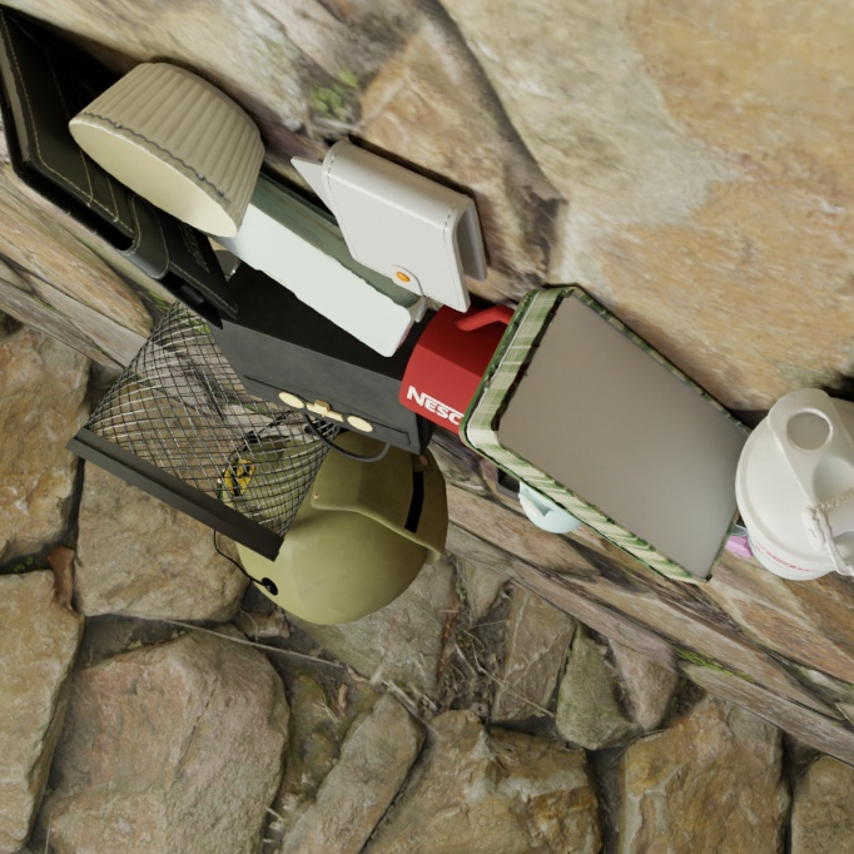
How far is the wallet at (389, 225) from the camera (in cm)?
69.5
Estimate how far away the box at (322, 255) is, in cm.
80.2
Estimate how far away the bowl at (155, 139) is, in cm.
71.2
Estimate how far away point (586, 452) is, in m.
0.712
